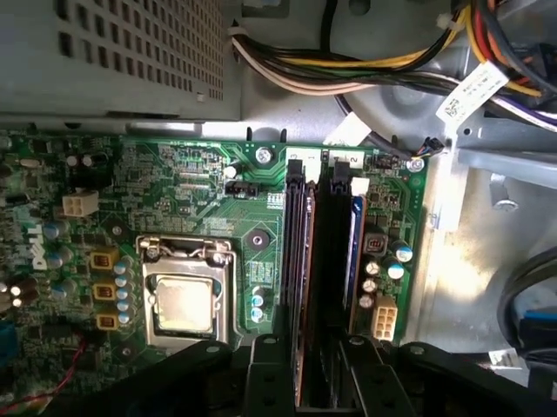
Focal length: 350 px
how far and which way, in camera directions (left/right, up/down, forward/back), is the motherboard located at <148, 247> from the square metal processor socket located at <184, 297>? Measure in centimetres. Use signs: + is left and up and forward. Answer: 1.8, 2.8, -0.5
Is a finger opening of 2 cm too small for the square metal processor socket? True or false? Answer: True.
